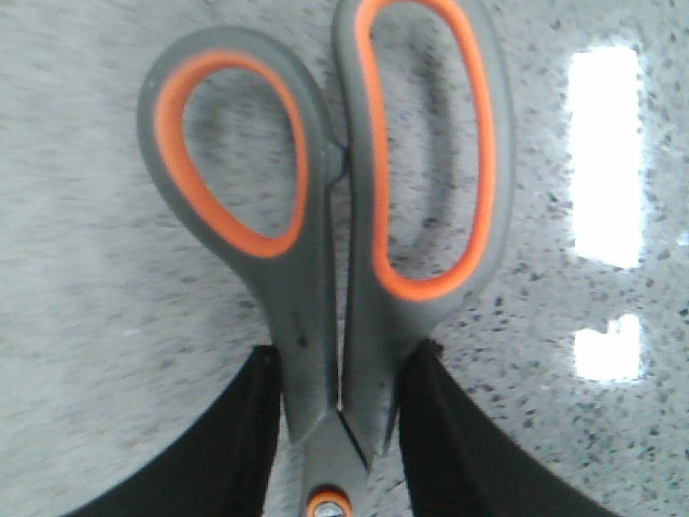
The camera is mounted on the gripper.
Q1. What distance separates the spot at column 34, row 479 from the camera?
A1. 0.201 m

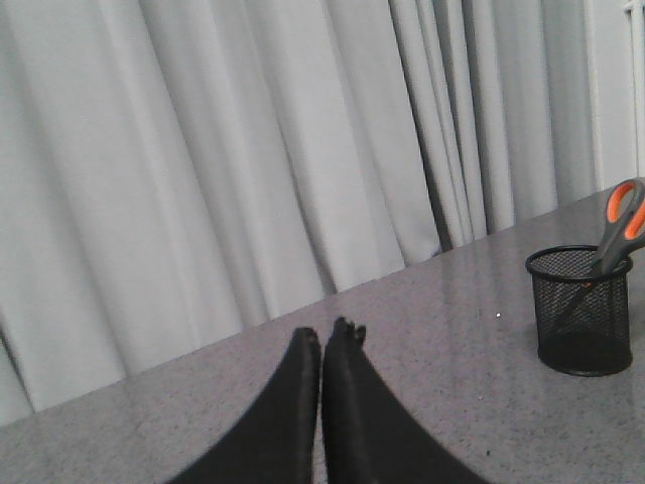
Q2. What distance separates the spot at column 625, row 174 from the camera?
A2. 1.042 m

